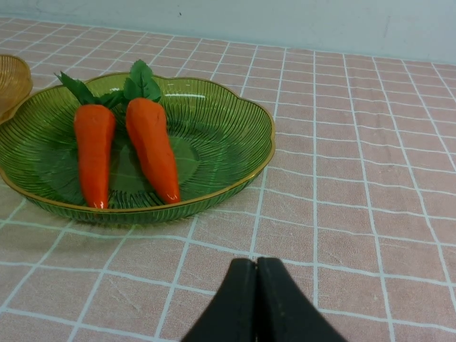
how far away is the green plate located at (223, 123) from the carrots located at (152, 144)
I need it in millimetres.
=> I'd say 98 millimetres.
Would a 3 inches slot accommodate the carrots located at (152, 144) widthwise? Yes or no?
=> Yes.
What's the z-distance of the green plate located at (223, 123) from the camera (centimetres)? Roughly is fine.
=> 46 centimetres, roughly.
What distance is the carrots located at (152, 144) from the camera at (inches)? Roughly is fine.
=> I'd say 15 inches.
